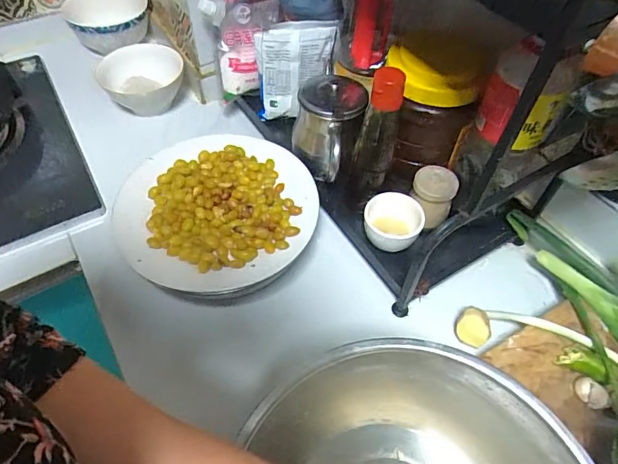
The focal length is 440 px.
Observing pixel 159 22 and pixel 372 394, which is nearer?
pixel 372 394

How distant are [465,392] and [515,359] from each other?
5.12 inches

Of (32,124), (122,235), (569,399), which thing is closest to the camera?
(569,399)

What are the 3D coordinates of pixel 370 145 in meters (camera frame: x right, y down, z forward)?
(0.075, -0.107, 0.538)

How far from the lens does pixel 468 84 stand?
1.554 ft

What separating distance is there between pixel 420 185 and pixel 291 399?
0.990 ft

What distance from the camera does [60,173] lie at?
78.1cm

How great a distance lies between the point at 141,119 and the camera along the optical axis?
0.903 meters

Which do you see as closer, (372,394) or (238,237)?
(372,394)

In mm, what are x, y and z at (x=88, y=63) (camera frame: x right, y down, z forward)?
(-427, -325, 846)

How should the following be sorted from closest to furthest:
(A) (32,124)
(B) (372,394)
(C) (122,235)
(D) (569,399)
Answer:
1. (B) (372,394)
2. (D) (569,399)
3. (C) (122,235)
4. (A) (32,124)

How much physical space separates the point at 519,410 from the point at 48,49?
961 mm

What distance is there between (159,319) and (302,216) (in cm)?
21.9

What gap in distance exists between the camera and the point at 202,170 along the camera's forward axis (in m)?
0.565

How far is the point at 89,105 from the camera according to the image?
35.14 inches

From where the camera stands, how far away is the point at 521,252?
1.951 feet

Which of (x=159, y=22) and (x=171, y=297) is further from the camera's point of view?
(x=159, y=22)

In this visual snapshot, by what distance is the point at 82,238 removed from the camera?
62.6 cm

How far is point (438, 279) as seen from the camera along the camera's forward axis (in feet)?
1.748

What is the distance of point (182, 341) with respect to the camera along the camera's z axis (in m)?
0.518

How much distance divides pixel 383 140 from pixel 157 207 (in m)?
0.289

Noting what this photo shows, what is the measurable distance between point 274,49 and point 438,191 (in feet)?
0.995

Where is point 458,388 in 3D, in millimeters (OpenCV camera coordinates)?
(132, 139, 387)
